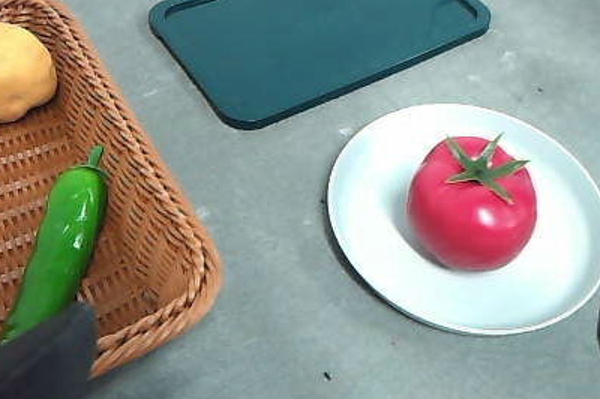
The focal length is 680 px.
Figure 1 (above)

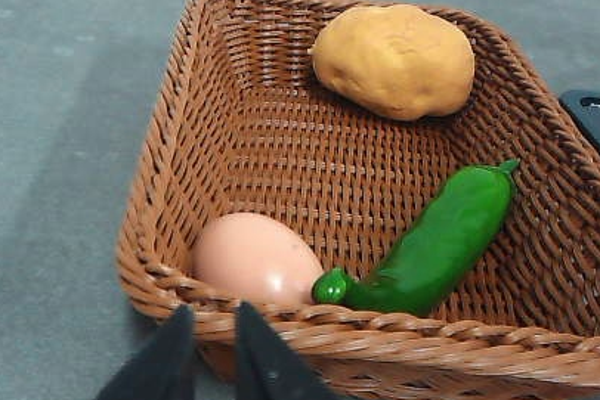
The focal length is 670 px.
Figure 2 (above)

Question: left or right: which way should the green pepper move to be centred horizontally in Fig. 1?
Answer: right

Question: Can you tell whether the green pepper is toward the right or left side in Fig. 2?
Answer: right

